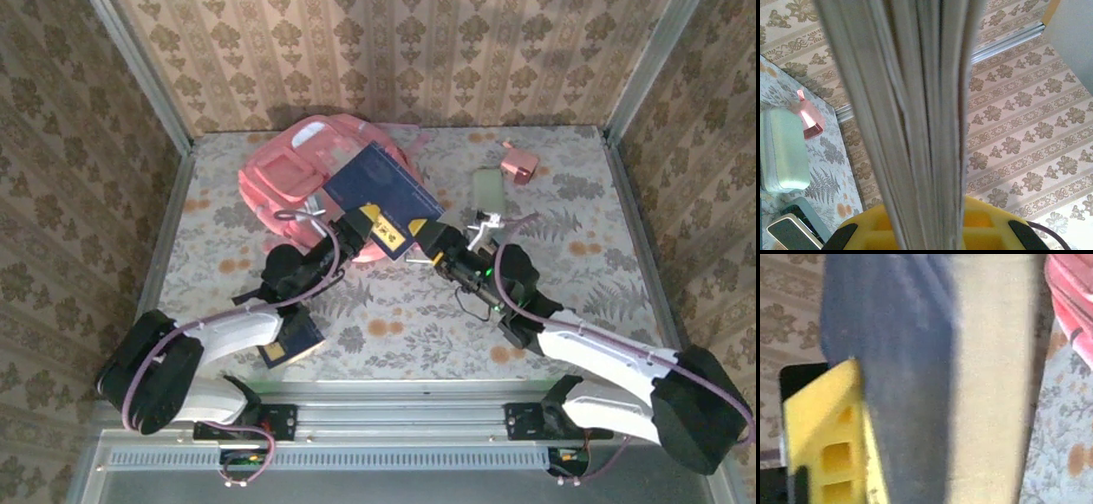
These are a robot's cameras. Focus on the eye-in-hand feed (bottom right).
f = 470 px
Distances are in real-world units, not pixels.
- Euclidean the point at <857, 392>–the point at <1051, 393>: 0.574 m
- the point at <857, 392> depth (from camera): 0.152 m
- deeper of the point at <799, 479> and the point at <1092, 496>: the point at <1092, 496>
